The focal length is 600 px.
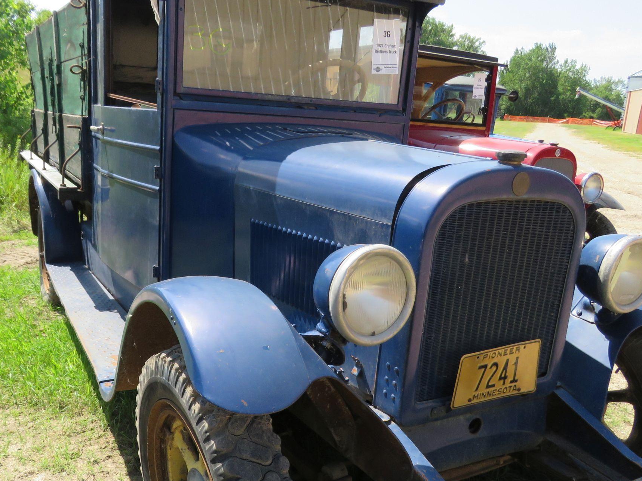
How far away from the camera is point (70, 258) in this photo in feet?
14.7

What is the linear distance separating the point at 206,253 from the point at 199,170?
40 cm

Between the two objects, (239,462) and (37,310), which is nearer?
(239,462)

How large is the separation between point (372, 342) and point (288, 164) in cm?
94

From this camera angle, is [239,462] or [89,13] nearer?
[239,462]

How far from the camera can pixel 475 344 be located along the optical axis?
2106 millimetres

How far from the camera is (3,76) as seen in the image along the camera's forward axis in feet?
37.8

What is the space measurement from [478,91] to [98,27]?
4.98 m

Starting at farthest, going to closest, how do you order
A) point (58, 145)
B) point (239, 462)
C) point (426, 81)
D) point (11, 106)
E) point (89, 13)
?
point (11, 106), point (426, 81), point (58, 145), point (89, 13), point (239, 462)

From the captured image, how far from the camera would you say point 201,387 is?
160cm

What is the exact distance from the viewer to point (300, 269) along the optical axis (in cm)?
233

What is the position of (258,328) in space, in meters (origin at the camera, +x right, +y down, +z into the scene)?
(-0.18, 0.26, 1.74)

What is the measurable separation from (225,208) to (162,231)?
395 mm

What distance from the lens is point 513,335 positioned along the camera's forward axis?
219 cm

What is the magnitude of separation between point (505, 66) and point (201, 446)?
7.08 m

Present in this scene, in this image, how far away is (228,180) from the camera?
2663 mm

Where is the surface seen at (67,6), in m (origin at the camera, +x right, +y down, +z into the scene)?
(-1.62, -1.50, 3.82)

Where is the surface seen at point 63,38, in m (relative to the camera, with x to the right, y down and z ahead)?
(-1.76, -1.38, 4.05)

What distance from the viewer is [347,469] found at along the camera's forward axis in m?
2.27

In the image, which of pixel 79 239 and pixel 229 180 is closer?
pixel 229 180

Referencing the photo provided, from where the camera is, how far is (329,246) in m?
2.19

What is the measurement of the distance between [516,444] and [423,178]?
3.56 ft

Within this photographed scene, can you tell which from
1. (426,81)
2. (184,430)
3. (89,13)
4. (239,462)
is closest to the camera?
(239,462)
